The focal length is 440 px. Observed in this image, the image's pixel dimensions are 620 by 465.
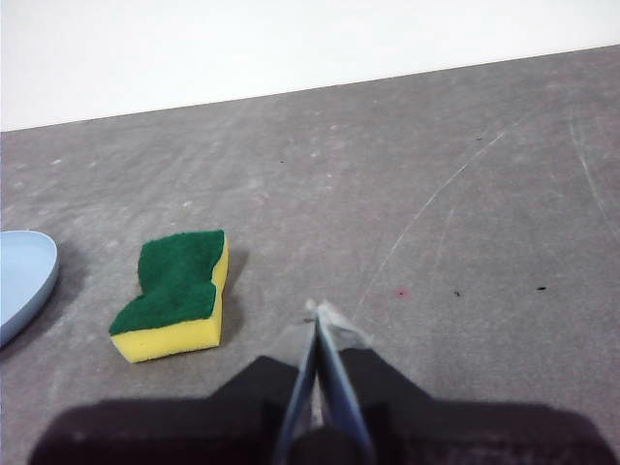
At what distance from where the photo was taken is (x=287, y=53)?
736 millimetres

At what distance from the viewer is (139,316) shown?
28.5cm

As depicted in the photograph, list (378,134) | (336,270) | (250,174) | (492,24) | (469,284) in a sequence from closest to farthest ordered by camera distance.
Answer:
(469,284) < (336,270) < (250,174) < (378,134) < (492,24)

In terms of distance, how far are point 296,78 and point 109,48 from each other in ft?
1.071

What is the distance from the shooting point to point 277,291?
1.087ft

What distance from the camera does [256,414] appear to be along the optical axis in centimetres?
5.5

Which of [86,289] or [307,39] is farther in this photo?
[307,39]

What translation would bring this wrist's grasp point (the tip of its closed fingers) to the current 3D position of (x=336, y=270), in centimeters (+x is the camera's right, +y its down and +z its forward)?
(1.5, 0.5, 20.5)

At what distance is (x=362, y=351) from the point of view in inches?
3.84

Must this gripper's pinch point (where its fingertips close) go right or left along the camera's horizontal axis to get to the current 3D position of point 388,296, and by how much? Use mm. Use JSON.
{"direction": "right", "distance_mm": 50}

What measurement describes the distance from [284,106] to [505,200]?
0.433m

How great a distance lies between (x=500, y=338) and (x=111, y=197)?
17.95 inches

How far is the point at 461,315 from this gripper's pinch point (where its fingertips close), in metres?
0.176

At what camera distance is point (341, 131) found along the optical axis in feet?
1.889

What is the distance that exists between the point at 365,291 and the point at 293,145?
0.299 meters

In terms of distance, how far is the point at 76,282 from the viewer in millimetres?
387

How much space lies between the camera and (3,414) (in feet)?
0.908

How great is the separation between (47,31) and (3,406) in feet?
2.302

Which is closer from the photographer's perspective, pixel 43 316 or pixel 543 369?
pixel 543 369

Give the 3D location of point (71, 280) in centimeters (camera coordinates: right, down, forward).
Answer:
(-21.9, 4.4, 39.1)

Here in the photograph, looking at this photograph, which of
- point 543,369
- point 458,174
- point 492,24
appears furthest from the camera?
point 492,24

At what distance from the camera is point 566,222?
340 millimetres

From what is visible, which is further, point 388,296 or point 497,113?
point 497,113

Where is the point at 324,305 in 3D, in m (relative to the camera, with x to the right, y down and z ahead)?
(0.004, 0.053, 0.308)

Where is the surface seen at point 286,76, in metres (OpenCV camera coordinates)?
(-0.054, -0.269, 0.757)

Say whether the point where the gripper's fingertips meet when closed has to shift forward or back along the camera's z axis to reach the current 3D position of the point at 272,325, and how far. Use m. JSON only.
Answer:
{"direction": "forward", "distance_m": 0.168}
